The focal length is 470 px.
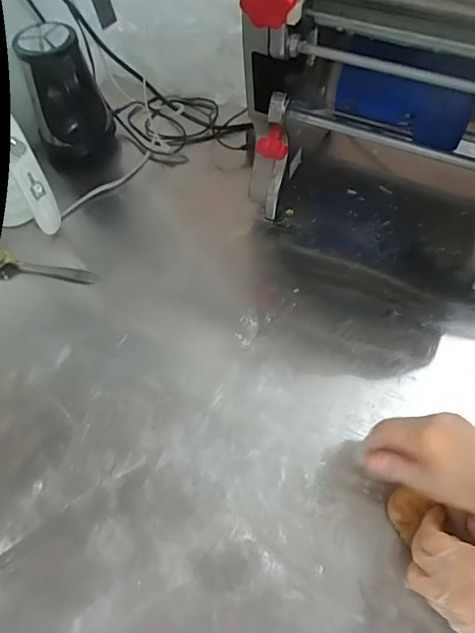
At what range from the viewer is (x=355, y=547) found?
435 millimetres

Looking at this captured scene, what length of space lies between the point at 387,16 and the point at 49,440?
0.516 metres

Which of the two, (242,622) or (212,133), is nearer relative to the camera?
(242,622)

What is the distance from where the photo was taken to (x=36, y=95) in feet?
2.134

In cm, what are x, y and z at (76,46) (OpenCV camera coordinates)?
(-21.2, -35.6, 62.4)

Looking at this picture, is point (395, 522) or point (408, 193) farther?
point (408, 193)

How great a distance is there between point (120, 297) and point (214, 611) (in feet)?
2.041

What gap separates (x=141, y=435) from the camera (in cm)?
49.8

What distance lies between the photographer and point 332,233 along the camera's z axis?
0.640 meters

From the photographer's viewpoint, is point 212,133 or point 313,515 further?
point 212,133

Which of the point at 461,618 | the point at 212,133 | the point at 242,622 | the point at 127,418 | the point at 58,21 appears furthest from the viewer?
the point at 212,133

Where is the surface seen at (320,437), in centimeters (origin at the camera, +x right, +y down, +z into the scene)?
(8.6, 12.6, 49.2)

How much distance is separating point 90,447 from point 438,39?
502mm

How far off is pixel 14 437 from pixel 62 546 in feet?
0.412

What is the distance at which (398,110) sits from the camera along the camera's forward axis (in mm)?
573

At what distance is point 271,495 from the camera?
46.4cm

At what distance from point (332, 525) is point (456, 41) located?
1.450 ft

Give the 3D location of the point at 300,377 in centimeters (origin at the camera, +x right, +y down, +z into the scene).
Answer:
(7.0, 6.8, 52.9)

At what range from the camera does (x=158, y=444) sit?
0.495 meters

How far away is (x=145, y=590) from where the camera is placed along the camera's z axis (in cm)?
42.0

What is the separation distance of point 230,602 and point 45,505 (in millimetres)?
199

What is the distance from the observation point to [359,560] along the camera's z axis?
429 millimetres

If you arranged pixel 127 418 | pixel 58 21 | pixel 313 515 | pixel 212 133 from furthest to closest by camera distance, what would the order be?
pixel 212 133, pixel 58 21, pixel 127 418, pixel 313 515
